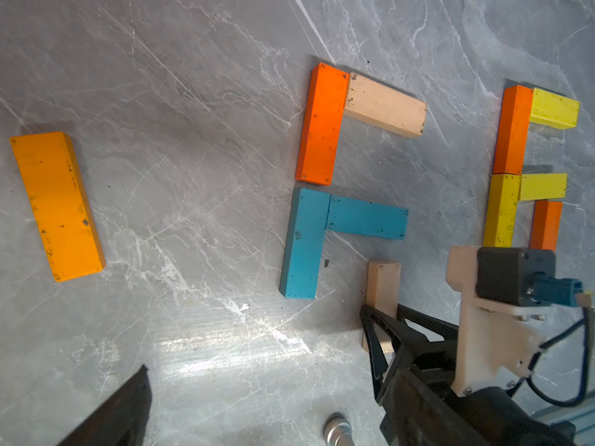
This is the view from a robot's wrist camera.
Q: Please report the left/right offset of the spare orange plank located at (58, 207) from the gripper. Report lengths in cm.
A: The side-to-side move that centers the gripper on the spare orange plank located at (58, 207) is 13.7 centimeters to the left.
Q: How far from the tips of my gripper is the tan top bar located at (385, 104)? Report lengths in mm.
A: The tan top bar located at (385, 104) lies roughly 237 millimeters from the fingertips.
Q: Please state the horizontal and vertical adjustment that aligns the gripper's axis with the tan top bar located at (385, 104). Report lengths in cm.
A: The in-plane displacement from the gripper axis to the tan top bar located at (385, 104) amounts to 10.0 centimeters to the right and 7.7 centimeters up.
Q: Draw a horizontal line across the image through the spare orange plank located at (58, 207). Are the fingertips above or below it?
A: In the image, the fingertips are below the spare orange plank located at (58, 207).
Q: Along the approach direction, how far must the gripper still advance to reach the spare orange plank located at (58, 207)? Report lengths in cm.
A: Moving straight along its axis, the tool tip reaches the level of the spare orange plank located at (58, 207) after 9.7 centimeters.
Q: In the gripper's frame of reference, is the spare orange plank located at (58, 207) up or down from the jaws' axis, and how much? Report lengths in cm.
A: The up/down offset of the spare orange plank located at (58, 207) from the tool axis, in the gripper frame, is 2.6 centimeters up.
